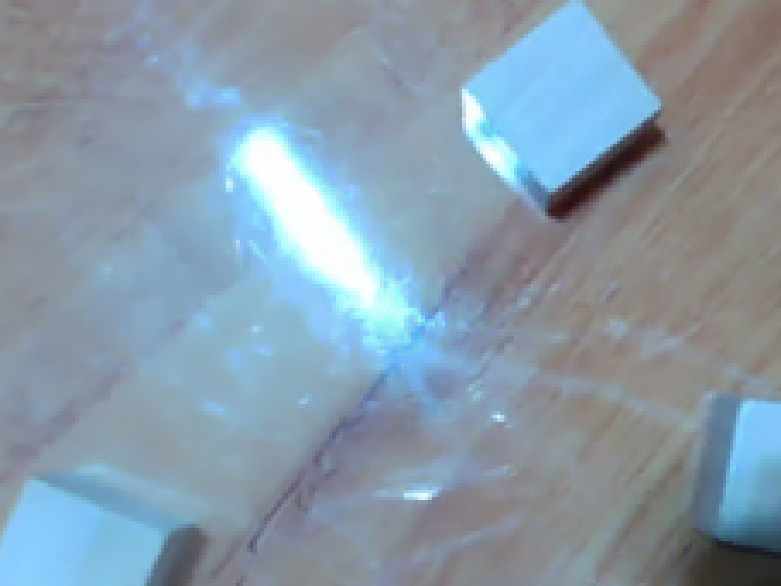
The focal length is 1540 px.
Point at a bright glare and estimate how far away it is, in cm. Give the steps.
Pixel: (316, 231)
Endpoints: (244, 137), (391, 335)
Size in pixels = √((391 − 244)² + (335 − 137)²) = 247 px
True size ≈ 5.5 cm
Depth = focal length × true size ÷ size in pixels = 1540 × 5.5 ÷ 247 = 34.3 cm
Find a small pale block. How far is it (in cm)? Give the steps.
Pixel: (560, 104)
Endpoints: (510, 52), (601, 164)
Size in pixels = √((601 − 510)² + (164 − 52)²) = 144 px
True size ≈ 2.9 cm
Depth = focal length × true size ÷ size in pixels = 1540 × 2.9 ÷ 144 = 31.0 cm
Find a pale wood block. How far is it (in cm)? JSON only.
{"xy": [87, 553], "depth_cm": 31.1}
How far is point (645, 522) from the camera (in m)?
0.345
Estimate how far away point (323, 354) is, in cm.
34.4
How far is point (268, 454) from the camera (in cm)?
34.3
